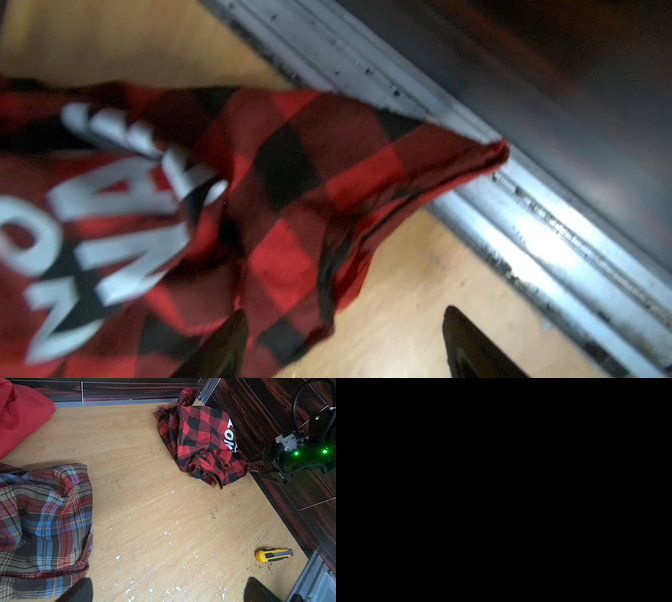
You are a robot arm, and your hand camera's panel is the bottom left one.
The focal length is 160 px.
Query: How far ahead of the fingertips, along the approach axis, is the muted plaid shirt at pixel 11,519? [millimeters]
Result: 102 mm
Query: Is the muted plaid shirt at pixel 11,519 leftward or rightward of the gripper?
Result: left
